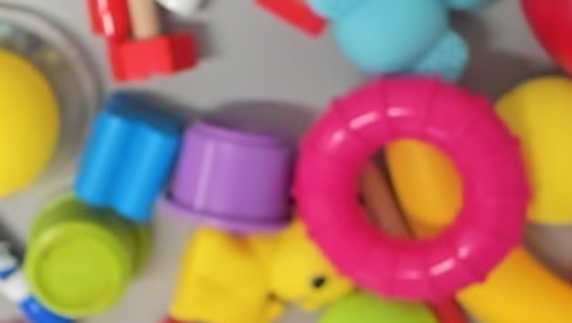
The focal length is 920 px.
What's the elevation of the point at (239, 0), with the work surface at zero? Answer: 0.0 cm
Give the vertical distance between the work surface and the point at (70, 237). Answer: 3.3 cm
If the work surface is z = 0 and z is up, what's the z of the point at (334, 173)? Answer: 4.7 cm
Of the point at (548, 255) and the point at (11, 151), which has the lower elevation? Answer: the point at (548, 255)
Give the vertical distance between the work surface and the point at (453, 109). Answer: 6.2 cm
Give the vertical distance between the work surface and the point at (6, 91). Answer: 4.7 cm
